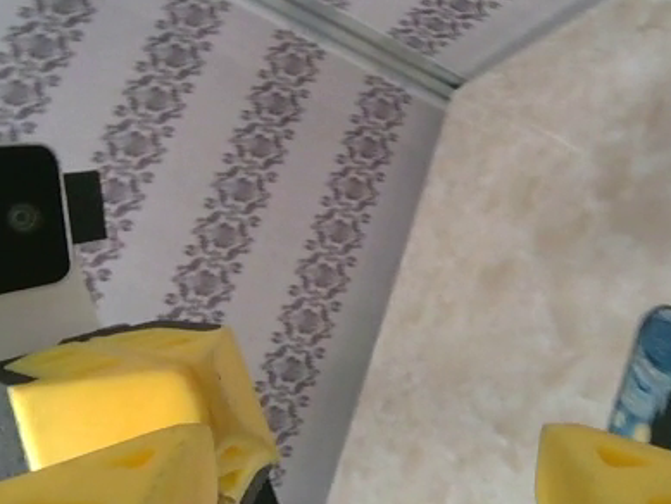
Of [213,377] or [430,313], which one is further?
[430,313]

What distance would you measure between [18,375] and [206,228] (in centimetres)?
66.4

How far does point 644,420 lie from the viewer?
30.1 cm

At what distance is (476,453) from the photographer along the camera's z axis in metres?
0.540

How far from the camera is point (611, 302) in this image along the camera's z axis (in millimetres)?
457

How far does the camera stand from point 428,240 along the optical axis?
2.532 ft

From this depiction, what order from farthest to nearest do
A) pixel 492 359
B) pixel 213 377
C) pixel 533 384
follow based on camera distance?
pixel 492 359
pixel 533 384
pixel 213 377

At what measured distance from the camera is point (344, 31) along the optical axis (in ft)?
2.849

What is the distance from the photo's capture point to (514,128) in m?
0.676

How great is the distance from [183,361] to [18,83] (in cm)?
71.7

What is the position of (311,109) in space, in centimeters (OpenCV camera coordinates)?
(-3.0, -18.3, 86.5)

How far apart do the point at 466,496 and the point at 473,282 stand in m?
0.196

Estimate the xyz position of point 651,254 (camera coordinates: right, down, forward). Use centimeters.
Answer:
(20.8, 0.2, 43.6)

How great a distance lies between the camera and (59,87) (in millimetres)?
763

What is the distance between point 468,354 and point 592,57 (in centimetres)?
28.9

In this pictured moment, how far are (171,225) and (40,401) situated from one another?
672 mm

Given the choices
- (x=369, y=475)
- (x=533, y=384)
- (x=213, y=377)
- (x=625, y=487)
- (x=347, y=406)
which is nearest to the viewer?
(x=625, y=487)

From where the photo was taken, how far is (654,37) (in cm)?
51.2

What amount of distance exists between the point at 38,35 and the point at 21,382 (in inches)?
28.59

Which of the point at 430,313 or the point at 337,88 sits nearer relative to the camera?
the point at 430,313

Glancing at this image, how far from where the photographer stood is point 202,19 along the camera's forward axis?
82.4 cm

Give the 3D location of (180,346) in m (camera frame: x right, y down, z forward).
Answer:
(-0.034, 0.021, 0.155)

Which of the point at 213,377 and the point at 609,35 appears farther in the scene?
the point at 609,35
